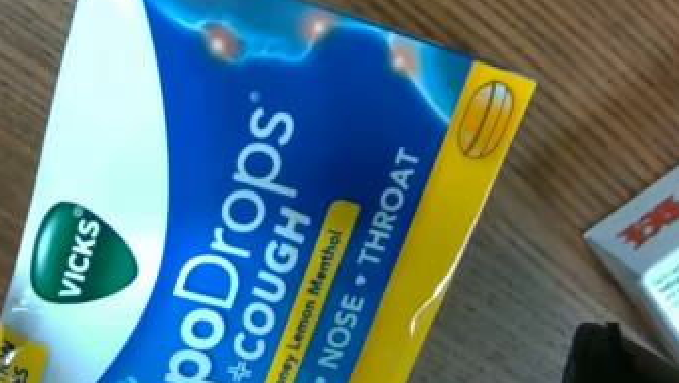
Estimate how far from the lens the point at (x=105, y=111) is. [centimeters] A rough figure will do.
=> Looks like 11 centimeters.
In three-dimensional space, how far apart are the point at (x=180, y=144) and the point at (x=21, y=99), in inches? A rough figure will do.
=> roughly 2 inches
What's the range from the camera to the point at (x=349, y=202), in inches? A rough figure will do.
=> Depth: 5 inches.
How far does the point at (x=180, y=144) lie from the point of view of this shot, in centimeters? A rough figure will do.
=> The camera is 11 centimeters from the point at (x=180, y=144).
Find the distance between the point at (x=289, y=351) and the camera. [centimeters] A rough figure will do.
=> That's 13 centimeters.
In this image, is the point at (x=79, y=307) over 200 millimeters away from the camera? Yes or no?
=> no
